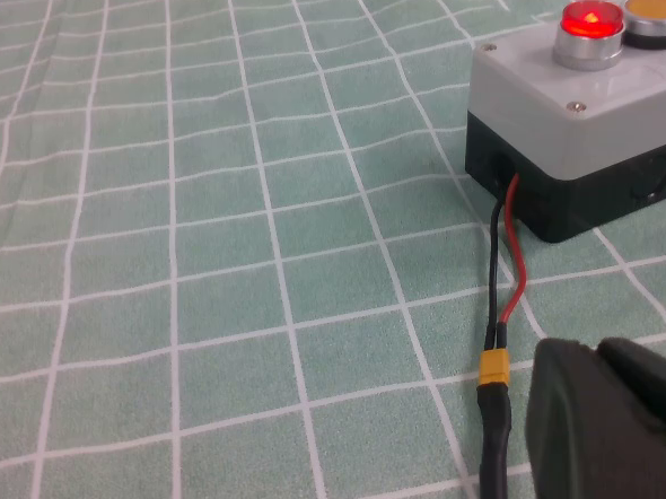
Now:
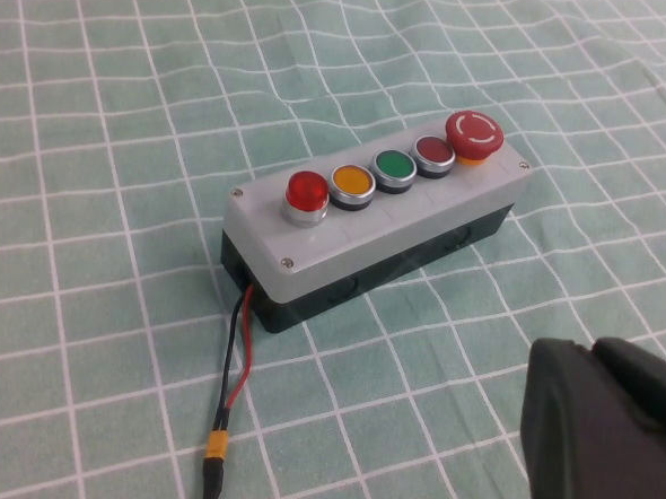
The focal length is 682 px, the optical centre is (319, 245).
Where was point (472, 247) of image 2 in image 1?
out of view
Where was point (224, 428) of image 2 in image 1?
[502, 347]
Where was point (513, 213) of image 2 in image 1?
out of view
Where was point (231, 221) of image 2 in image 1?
[484, 84]
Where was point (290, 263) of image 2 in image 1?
[581, 106]
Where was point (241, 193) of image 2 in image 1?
[494, 48]
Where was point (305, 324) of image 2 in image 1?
[598, 231]
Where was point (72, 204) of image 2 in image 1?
[283, 129]
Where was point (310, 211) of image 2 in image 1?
[602, 39]
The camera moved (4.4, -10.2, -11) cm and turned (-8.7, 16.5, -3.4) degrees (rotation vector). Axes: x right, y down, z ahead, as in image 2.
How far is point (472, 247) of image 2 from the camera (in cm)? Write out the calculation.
In image 1: out of view, so can't triangulate
Depth by eye ≈ 50.1 cm
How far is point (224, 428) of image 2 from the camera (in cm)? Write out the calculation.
In image 1: (502, 347)
Lens distortion: small
With the camera's turn undone = (502, 347) rotated by (8.7, -16.5, 3.4) degrees = (297, 245)
Parallax in y = 245 − 428 = -183 px
Pixels from centre = 245 − 245 = 0 px
Depth = (focal length × move down − pixels from centre × move ahead) ÷ parallax = (682 × (-10.2) − 0 × (-11)) ÷ (-183) = (-6956.4 − 0) ÷ (-183) = -6956.4 ÷ (-183) = 38.0 cm
